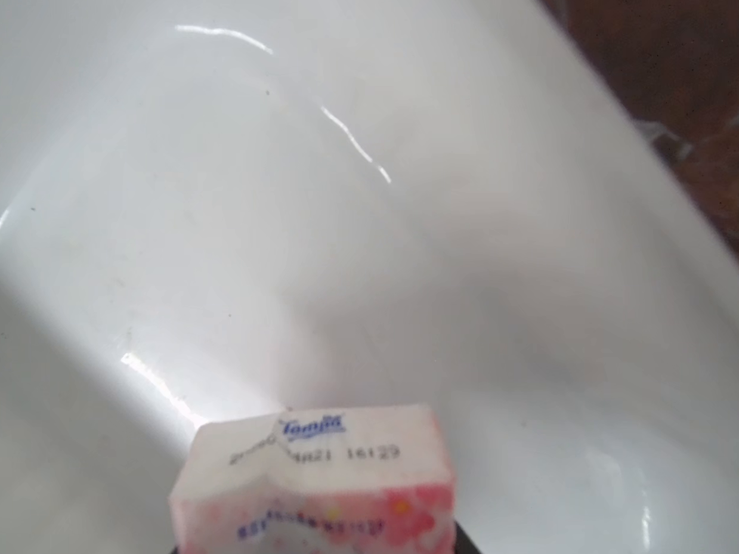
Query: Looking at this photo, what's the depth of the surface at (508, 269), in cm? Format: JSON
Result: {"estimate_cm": 12.3}
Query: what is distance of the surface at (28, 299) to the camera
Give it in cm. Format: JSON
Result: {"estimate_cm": 11.0}
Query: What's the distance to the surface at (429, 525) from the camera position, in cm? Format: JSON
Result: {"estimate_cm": 6.6}
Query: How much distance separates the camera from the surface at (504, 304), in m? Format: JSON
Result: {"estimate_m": 0.123}
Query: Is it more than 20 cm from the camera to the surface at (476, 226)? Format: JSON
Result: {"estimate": false}
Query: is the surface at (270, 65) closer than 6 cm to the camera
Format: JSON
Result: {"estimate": false}
